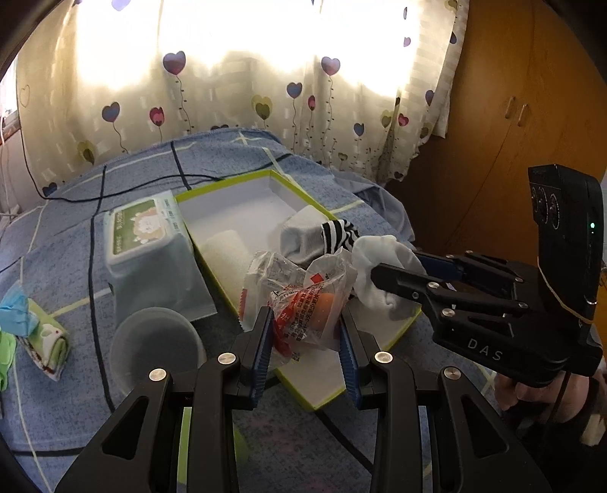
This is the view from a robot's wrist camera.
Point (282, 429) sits fourteen centimetres from the camera.
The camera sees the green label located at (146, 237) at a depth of sixteen centimetres.
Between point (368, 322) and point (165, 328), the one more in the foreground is point (165, 328).
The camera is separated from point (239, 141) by forty-five centimetres.
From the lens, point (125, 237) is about sixteen centimetres away.
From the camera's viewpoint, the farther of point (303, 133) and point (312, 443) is point (303, 133).
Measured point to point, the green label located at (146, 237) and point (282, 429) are nineteen centimetres apart.
